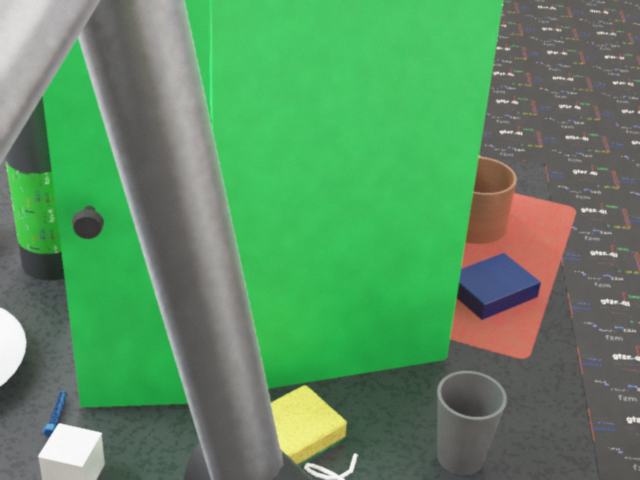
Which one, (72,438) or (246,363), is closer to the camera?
(246,363)

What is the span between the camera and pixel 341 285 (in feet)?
3.453

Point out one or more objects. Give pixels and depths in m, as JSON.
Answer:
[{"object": "cup", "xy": [466, 432], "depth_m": 0.978}, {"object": "cube", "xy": [72, 455], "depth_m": 0.963}]

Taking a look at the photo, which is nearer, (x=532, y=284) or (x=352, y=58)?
(x=352, y=58)

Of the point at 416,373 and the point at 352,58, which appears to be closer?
the point at 352,58

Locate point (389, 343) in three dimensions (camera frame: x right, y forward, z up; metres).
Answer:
(0.075, 1.119, -0.111)

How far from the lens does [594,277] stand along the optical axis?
9.059 ft

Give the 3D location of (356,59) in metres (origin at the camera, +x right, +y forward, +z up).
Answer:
(0.032, 0.906, 0.157)

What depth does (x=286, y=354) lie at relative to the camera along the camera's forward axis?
1087 mm

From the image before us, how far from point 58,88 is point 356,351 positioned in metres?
0.435

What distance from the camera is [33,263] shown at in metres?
1.229

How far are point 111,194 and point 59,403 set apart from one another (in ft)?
0.864

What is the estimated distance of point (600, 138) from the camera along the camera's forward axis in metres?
3.372

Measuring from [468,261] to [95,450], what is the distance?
0.544 m

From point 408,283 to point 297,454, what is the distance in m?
0.210

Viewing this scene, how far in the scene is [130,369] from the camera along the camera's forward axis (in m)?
1.045

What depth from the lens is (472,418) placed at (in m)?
0.965

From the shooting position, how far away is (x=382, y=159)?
97.6 cm
